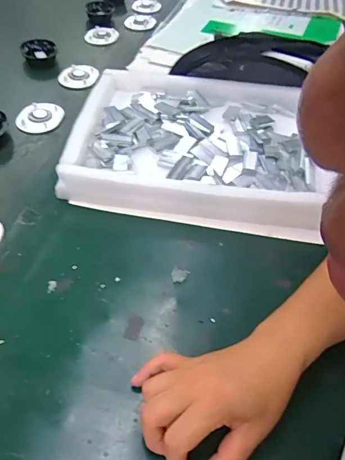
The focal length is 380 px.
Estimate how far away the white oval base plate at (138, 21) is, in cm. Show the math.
Edges: (123, 21), (155, 25)
True size ≈ 7.9 cm
Apparent size = sqrt((155 - 123)^2 + (25 - 21)^2) = 32 px
Depth = focal length * true size / apparent size = 380 * 7.9 / 32 = 93.8 cm
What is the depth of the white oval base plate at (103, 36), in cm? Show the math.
Edges: (84, 34), (118, 38)
True size ≈ 7.8 cm
Apparent size = sqrt((118 - 84)^2 + (38 - 34)^2) = 34 px
Depth = focal length * true size / apparent size = 380 * 7.8 / 34 = 87.2 cm
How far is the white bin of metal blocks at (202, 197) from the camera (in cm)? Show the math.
Edges: (71, 132), (334, 176)
True size ≈ 40.3 cm
Apparent size = sqrt((334 - 71)^2 + (176 - 132)^2) = 267 px
Depth = focal length * true size / apparent size = 380 * 40.3 / 267 = 57.4 cm
